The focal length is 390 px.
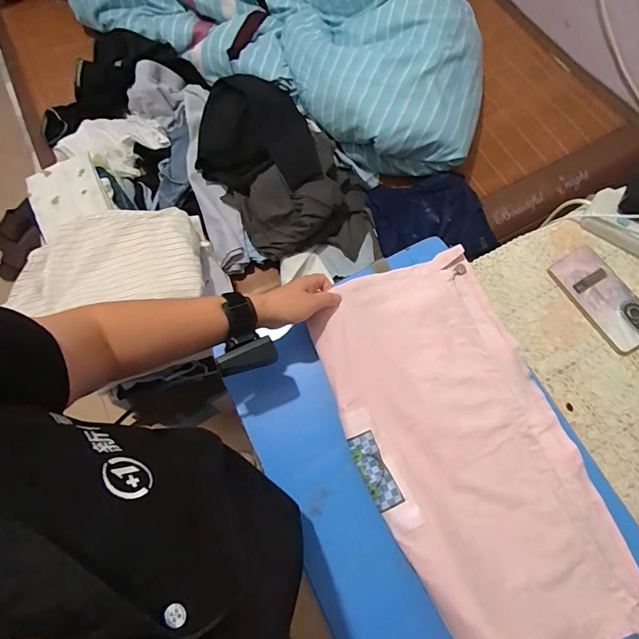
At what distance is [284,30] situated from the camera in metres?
1.069

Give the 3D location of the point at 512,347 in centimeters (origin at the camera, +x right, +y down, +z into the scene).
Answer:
(27.7, 4.0, 56.4)

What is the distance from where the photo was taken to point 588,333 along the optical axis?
59.6 centimetres

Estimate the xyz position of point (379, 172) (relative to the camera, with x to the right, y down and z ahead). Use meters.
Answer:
(0.166, -0.403, 1.078)

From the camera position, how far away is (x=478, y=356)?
558 mm

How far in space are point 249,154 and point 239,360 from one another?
69.4 cm

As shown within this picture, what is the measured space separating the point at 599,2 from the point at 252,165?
1122 mm

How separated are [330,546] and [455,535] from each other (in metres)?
0.158

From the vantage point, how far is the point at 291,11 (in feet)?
3.558

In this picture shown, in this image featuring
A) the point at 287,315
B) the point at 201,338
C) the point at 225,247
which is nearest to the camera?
the point at 201,338

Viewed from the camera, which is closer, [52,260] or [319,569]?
[319,569]

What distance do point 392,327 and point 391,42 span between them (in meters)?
0.798

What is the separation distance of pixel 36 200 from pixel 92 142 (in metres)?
0.238

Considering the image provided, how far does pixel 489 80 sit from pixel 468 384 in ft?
3.406

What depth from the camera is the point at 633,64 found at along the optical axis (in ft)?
3.491

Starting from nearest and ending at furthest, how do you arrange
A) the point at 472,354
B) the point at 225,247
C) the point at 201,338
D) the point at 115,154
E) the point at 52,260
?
1. the point at 201,338
2. the point at 472,354
3. the point at 52,260
4. the point at 225,247
5. the point at 115,154

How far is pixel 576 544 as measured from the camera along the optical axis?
1.570 ft

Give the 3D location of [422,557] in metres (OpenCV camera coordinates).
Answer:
(0.118, 0.274, 0.451)

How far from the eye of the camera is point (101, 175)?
1024 mm

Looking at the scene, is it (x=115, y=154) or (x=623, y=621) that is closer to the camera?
(x=623, y=621)

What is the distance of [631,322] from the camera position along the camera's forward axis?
587mm

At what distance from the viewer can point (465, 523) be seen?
1.575ft

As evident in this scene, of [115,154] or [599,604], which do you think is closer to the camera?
[599,604]
